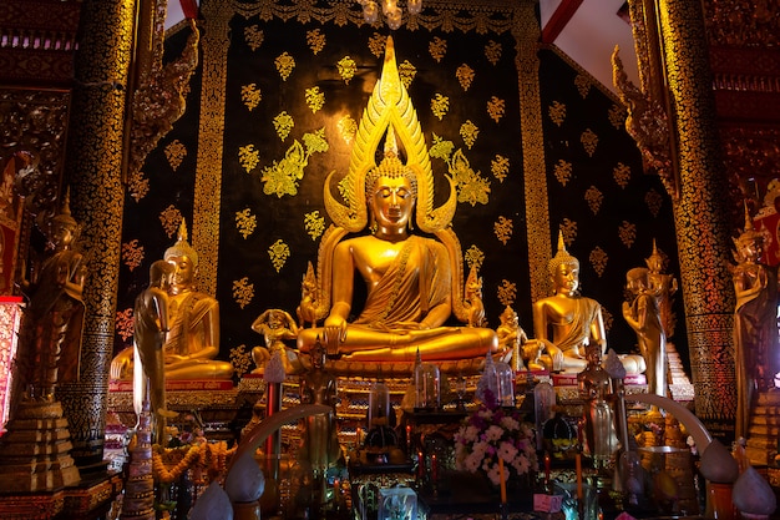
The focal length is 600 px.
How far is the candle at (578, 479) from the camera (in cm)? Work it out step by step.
Endpoints: (577, 453), (580, 500)
True span ≈ 17.5 cm
Apparent span = √((580 − 577)² + (500 − 453)²) = 47 px
Depth = focal length × true span / apparent span = 600 × 17.5 / 47 = 223.4 cm
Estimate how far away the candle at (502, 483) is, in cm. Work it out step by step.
Endpoints: (501, 457), (504, 504)
True span ≈ 17.1 cm
Apparent span = √((504 − 501)² + (504 − 457)²) = 47 px
Depth = focal length × true span / apparent span = 600 × 17.1 / 47 = 218.3 cm
